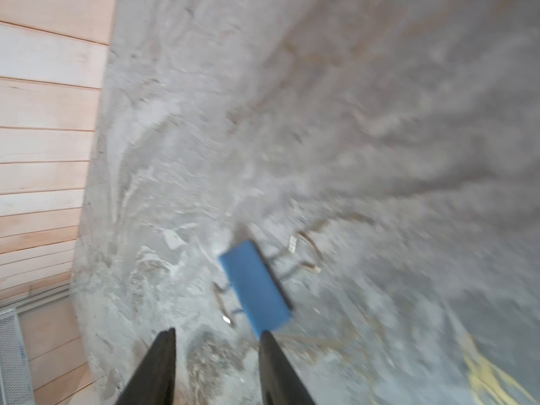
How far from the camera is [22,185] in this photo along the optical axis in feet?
1.257

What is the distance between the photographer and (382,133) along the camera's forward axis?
0.121m

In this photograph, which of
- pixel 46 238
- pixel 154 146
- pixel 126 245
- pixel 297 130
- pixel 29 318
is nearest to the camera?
pixel 297 130

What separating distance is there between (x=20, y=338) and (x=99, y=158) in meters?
0.604

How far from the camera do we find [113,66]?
0.267m

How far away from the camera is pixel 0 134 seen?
0.299 m

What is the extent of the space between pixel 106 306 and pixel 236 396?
34.4 centimetres

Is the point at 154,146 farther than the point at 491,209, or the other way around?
the point at 154,146

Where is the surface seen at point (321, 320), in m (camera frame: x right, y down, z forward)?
(0.026, 0.061, 0.157)

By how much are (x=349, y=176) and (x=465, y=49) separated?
0.181 feet

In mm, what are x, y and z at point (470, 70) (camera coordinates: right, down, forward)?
(65, -41, 102)

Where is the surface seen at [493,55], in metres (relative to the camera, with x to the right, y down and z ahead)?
(0.069, -0.044, 0.098)

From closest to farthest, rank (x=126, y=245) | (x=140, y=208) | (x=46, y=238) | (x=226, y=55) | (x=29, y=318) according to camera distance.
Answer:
1. (x=226, y=55)
2. (x=140, y=208)
3. (x=126, y=245)
4. (x=46, y=238)
5. (x=29, y=318)

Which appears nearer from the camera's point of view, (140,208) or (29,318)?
(140,208)

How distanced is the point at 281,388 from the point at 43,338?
3.144 ft

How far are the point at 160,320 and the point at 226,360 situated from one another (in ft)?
0.386

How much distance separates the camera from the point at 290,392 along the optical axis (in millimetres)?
67

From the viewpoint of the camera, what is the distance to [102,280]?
0.434 m

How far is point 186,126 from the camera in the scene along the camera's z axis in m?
0.203

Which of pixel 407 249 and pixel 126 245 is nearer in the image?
pixel 407 249

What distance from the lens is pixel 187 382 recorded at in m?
0.276

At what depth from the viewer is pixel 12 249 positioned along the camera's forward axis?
48.5cm

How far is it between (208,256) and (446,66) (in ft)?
0.584
